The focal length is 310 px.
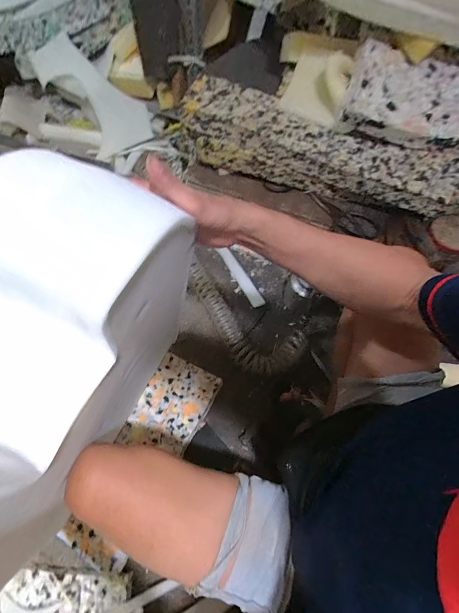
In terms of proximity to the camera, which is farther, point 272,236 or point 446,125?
point 446,125

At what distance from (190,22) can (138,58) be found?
0.689 ft

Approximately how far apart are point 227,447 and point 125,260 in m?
0.545

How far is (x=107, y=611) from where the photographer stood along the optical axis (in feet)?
1.622

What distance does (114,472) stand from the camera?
0.352 metres

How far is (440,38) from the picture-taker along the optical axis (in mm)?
725

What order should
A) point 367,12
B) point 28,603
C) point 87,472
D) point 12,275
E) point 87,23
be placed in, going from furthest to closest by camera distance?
point 87,23, point 367,12, point 28,603, point 87,472, point 12,275

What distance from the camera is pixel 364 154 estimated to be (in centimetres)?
79.5

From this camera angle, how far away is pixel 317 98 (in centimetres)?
84.3

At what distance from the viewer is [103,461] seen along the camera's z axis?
0.358 meters

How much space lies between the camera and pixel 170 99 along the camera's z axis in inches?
43.68

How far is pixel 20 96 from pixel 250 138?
104.7 centimetres

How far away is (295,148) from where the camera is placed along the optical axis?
0.782m

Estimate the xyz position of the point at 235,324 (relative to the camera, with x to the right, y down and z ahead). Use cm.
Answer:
(1.2, 5.9, 87.0)

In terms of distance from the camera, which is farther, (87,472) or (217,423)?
(217,423)

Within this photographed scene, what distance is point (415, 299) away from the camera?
0.375m

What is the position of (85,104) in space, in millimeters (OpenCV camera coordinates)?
(-530, -714, 1167)

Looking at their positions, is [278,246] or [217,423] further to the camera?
[217,423]

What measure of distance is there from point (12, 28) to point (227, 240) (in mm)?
1245

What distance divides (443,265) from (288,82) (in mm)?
582

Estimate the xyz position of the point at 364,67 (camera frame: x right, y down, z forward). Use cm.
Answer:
(27.2, -48.3, 73.6)

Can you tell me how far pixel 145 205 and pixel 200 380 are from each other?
19.90 inches

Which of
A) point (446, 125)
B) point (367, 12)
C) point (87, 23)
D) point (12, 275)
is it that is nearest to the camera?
point (12, 275)
